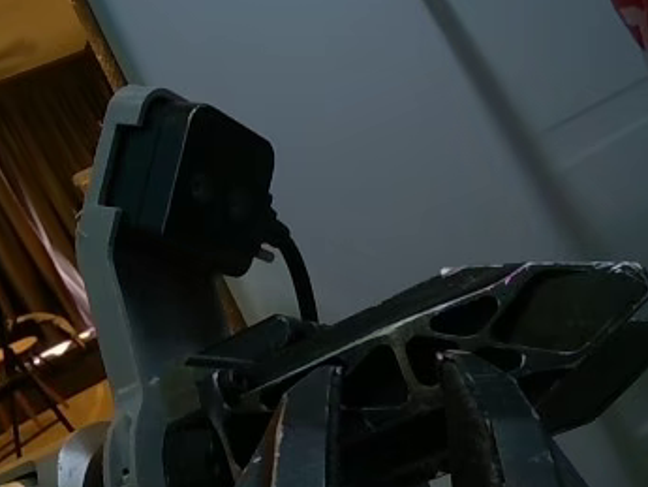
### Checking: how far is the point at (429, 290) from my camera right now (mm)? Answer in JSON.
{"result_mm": 123}

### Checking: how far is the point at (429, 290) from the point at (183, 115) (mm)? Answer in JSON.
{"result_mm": 93}

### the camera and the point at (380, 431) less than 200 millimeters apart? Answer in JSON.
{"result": true}

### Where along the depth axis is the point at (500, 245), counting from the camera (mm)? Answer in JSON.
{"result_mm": 305}

